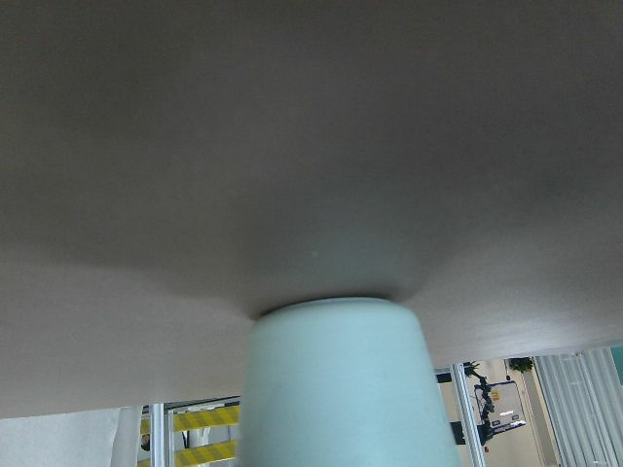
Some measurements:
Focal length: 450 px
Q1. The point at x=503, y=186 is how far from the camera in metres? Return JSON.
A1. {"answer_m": 0.075}

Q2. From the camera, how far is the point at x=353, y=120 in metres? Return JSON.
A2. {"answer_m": 0.052}

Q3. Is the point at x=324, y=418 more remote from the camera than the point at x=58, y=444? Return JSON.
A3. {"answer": false}

